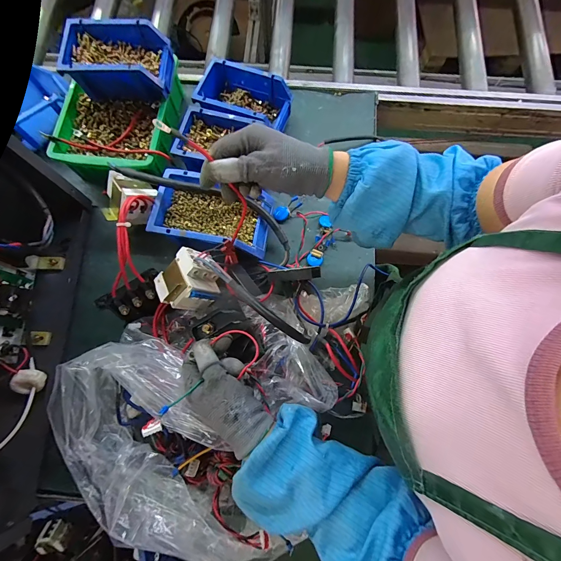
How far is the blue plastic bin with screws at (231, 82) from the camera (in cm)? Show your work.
Opposite edges: (198, 83), (290, 111)
Actual size: about 18.1 cm
Size in pixels = sqrt((290 - 198)^2 + (111 - 83)^2) = 96 px
Focal length: about 300 px
Depth = focal length * actual size / size in pixels = 300 * 18.1 / 96 = 56.6 cm
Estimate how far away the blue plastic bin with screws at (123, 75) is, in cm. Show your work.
Opposite edges: (57, 59), (175, 60)
Actual size: about 20.1 cm
Size in pixels = sqrt((175 - 57)^2 + (60 - 59)^2) = 118 px
Depth = focal length * actual size / size in pixels = 300 * 20.1 / 118 = 51.1 cm
